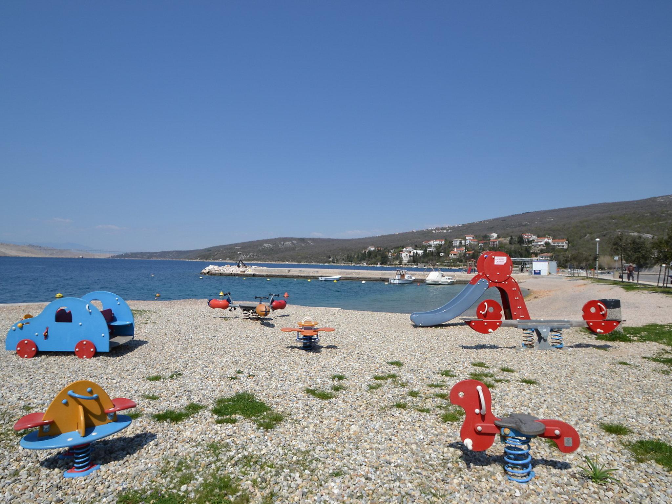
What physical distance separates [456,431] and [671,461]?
8.93 ft

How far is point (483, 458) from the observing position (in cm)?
530

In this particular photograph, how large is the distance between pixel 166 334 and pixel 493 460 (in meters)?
12.0

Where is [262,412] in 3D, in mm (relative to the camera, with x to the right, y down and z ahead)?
(-1277, 2778, 6746)

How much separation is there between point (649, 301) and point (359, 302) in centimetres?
1965

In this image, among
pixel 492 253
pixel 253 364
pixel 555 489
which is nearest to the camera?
pixel 555 489

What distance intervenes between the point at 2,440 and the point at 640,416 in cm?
1005

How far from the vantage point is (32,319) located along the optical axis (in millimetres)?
10695

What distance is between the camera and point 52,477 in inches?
188

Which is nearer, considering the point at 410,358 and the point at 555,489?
the point at 555,489

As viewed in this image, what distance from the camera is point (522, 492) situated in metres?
4.57

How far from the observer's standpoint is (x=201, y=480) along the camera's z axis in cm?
469

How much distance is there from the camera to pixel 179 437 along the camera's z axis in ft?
19.0

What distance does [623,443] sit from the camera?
5703 millimetres

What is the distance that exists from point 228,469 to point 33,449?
2.32 meters

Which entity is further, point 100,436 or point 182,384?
point 182,384

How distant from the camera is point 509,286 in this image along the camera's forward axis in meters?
14.0

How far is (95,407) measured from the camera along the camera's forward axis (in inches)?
206

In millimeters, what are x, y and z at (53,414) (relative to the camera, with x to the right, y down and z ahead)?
(-3595, 2066, 4977)

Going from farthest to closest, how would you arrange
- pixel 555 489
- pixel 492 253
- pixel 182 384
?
pixel 492 253 → pixel 182 384 → pixel 555 489

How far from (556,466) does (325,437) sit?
10.3 feet

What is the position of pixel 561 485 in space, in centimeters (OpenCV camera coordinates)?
(273, 282, 472)

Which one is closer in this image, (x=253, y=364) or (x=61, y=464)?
(x=61, y=464)
